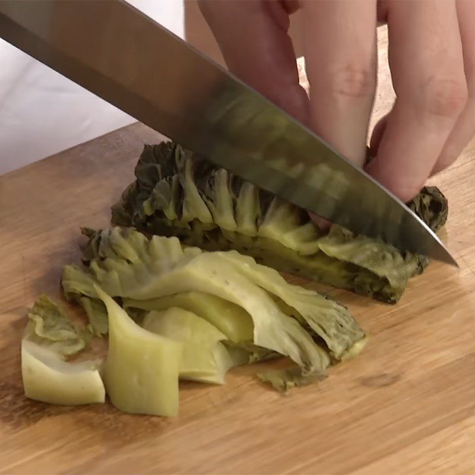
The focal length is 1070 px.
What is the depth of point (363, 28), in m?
0.304
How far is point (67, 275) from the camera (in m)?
0.341
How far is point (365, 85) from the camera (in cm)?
31.2
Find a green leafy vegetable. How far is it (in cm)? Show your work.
Position in the image: (264, 225)
Edges: (129, 187), (423, 268)
Size in pixels = √((423 − 129)² + (268 − 187)²) = 305 px
True size ≈ 10.0 cm
Depth = focal length × true size ÷ size in pixels = 1070 × 10.0 ÷ 305 = 35.1 cm
